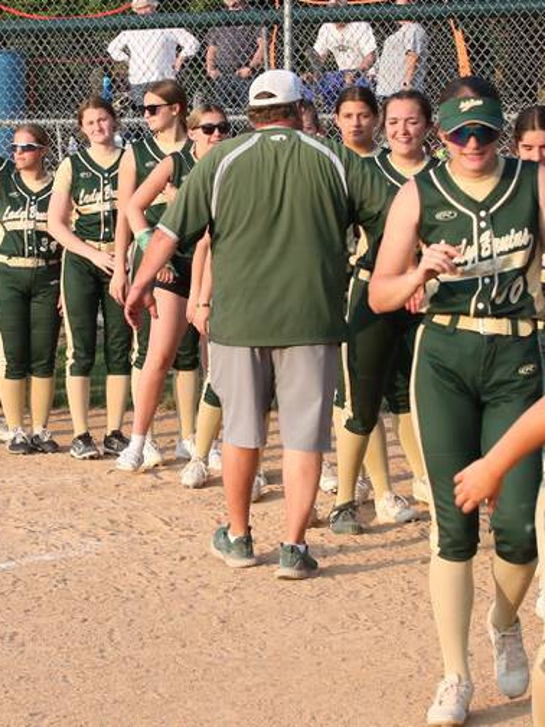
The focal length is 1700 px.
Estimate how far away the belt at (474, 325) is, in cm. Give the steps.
Edge pixels: (424, 321), (536, 328)
Physical size ≈ 37.7 cm
Apparent size = sqrt((536 - 424)^2 + (328 - 321)^2) = 112 px
Depth = focal length * physical size / apparent size = 1700 * 37.7 / 112 = 572.2 cm
